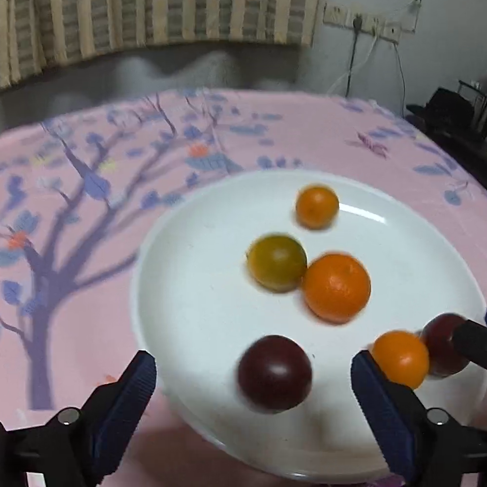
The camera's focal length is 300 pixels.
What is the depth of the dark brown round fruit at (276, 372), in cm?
15.0
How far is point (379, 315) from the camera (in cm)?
20.8
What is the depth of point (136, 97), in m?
0.792
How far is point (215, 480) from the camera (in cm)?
13.2
